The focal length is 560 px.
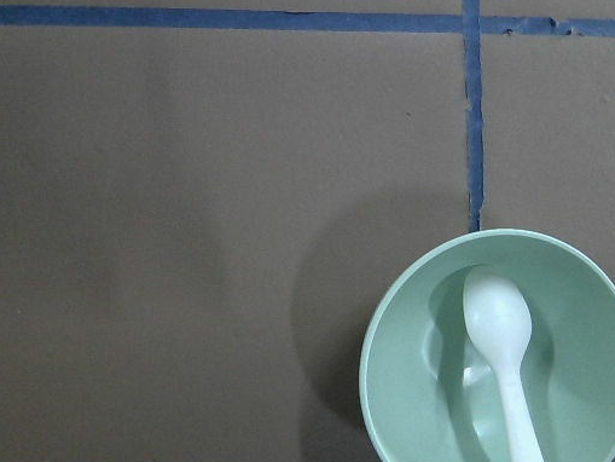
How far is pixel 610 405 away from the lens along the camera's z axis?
10.45 inches

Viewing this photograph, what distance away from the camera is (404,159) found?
12.03 inches

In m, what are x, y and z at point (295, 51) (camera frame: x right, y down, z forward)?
(-0.006, -0.095, 0.301)

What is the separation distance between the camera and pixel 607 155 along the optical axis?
0.316 meters

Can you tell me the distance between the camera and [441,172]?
307mm

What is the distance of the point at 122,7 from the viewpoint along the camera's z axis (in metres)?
0.294

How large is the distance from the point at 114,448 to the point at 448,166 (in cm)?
23.0

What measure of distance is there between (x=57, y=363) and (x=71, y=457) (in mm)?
49

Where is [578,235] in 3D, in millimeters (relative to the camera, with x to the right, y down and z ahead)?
(155, 2, 314)

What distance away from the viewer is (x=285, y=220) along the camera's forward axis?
0.299m

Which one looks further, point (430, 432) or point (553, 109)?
point (553, 109)

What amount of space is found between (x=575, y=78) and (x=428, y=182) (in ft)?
0.346

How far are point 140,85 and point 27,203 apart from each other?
82 mm

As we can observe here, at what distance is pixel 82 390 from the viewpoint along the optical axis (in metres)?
0.288

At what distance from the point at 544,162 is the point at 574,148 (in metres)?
0.020

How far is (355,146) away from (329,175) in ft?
0.070

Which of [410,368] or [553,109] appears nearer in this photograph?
[410,368]

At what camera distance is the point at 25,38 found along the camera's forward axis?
0.289 m

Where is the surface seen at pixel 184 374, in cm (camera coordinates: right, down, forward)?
(-6.4, 7.4, 29.3)

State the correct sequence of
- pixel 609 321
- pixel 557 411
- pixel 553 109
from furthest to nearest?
pixel 553 109 → pixel 557 411 → pixel 609 321

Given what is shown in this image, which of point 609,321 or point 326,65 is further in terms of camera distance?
point 326,65

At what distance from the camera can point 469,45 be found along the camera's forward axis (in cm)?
31.0

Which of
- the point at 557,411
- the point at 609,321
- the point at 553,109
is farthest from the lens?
the point at 553,109
